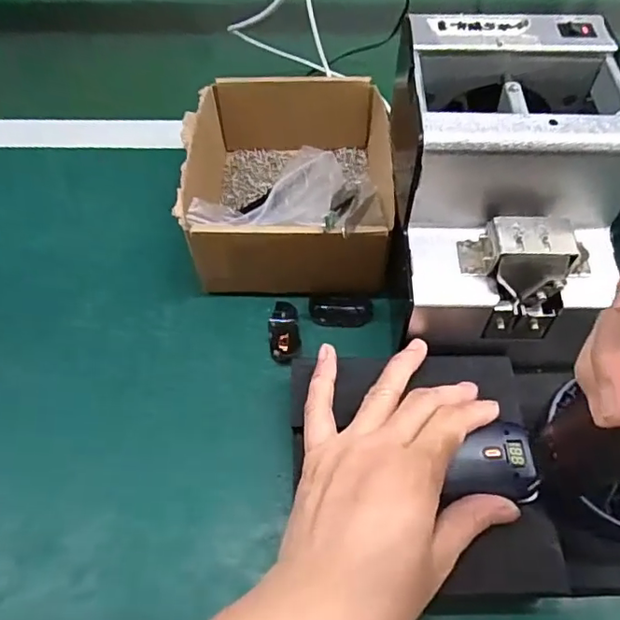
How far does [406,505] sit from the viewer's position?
0.250 meters

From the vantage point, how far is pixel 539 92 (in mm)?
369

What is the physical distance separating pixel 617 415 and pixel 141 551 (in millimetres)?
265

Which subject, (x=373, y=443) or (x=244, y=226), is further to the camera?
(x=244, y=226)

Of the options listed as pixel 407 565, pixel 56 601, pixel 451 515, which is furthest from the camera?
pixel 56 601

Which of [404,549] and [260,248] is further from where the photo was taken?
[260,248]

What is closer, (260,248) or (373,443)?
(373,443)

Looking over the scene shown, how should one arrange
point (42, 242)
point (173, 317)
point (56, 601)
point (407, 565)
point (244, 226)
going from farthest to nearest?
point (42, 242)
point (173, 317)
point (244, 226)
point (56, 601)
point (407, 565)

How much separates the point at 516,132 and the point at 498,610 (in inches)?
9.73

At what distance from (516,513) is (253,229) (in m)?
0.234

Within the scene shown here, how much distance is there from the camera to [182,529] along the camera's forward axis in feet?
1.068

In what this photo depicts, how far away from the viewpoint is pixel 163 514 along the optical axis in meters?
0.330

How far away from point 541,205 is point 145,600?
32.7 cm

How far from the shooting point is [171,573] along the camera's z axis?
0.313 m

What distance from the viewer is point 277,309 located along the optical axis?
402 millimetres

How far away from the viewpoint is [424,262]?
1.082ft

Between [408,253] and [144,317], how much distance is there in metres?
0.206

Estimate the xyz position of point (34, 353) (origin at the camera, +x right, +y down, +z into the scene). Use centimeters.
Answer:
(-19.3, 3.0, 38.8)

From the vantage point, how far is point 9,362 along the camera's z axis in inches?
15.11

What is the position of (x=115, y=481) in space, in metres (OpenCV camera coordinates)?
(-0.119, 0.105, 0.340)

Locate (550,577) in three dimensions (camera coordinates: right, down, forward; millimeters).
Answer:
(123, 137, 285)

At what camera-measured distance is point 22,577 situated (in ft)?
1.036

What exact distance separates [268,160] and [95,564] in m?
0.344
